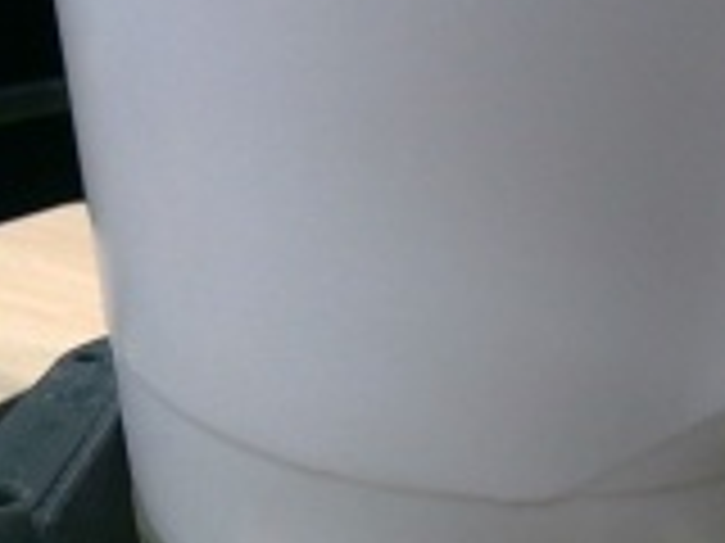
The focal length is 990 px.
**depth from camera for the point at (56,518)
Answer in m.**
Around 0.068 meters.

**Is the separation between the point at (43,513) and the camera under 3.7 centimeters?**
No.

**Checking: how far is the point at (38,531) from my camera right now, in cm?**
Estimated at 6.8 centimeters.

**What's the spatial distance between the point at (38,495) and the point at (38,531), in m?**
Roughly 0.003 meters.

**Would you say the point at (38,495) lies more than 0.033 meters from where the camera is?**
Yes.

